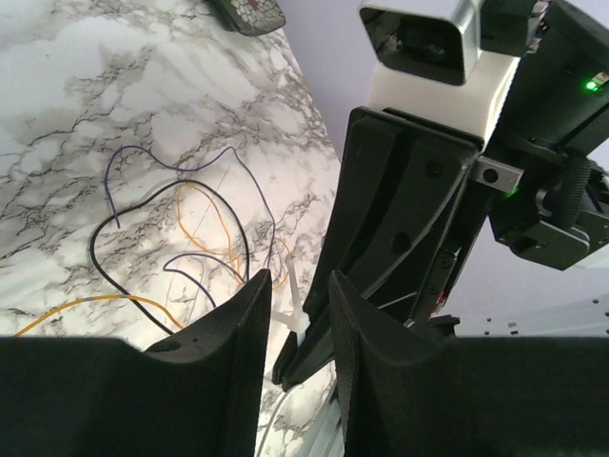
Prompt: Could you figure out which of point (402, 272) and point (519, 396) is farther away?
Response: point (402, 272)

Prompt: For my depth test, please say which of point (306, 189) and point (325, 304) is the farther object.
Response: point (306, 189)

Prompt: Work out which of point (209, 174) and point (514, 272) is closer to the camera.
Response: point (209, 174)

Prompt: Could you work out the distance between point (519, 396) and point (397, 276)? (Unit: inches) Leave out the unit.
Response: 6.3

